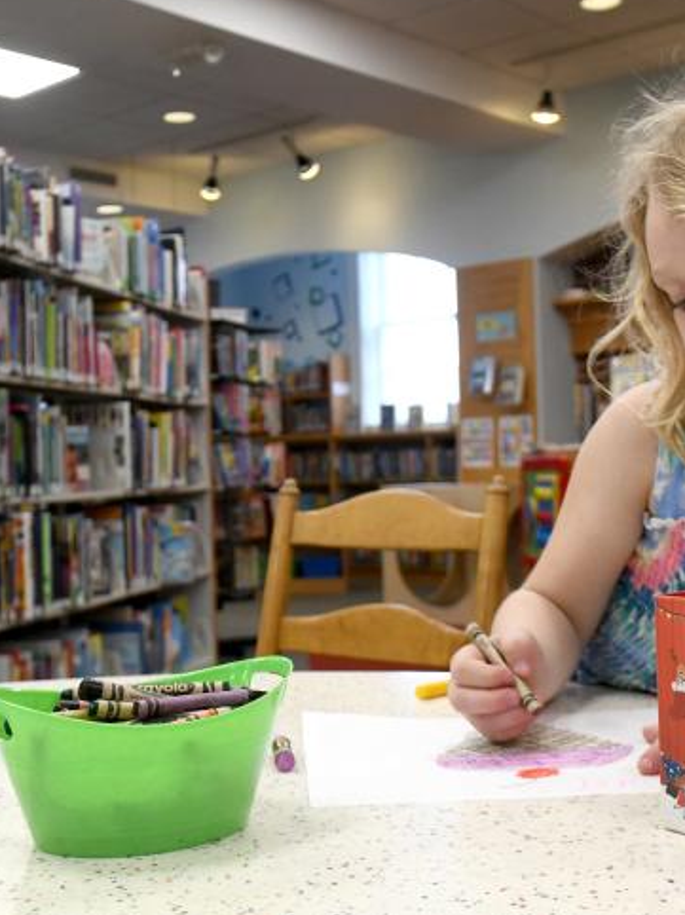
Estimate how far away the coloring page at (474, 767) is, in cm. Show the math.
Edge pixels: (300, 763), (641, 745)
Real size ~ 27.1 cm
Size in the image = sqrt((641 - 300)**2 + (763 - 745)**2) = 341 px
Focal length ~ 1170 px
Depth = focal length * real size / size in the image = 1170 * 27.1 / 341 = 93.0 cm
